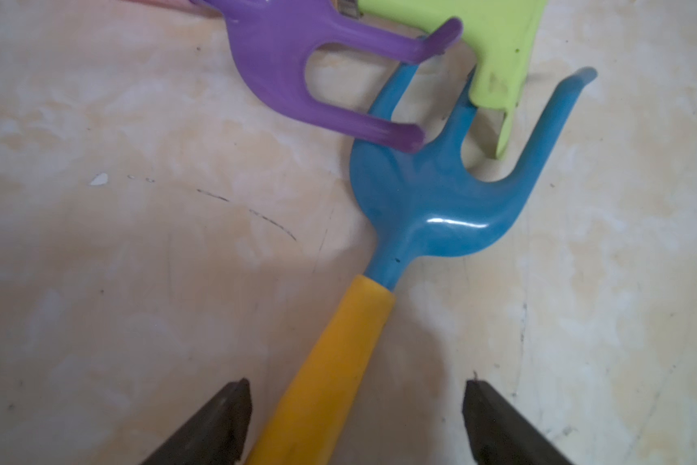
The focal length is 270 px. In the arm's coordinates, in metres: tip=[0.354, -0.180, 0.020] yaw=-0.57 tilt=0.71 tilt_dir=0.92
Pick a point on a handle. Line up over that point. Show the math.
Handle: at (290, 456)
Spot straight below the gripper: (355, 396)
Error right in the image ≈ -0.020 m
Error up in the image ≈ -0.013 m
Image right, in the arm's axes = (cos(yaw), sin(yaw)) = (cos(-0.57), sin(-0.57)) = (0.842, -0.540)
Image up, in the arm's axes = (-sin(yaw), cos(yaw)) = (0.540, 0.842)
Move = error right × image right + error up × image up = -0.020 × (0.842, -0.540) + (-0.013) × (0.540, 0.842) = (-0.024, 0.000) m
Target = tip + move = (0.354, -0.180) + (-0.024, 0.000) = (0.330, -0.180) m
Distance to move = √((-0.024)² + 0.000²) = 0.024 m
Lined up before the move (within 0.02 m)? 0.024 ≥ 0.02, so no
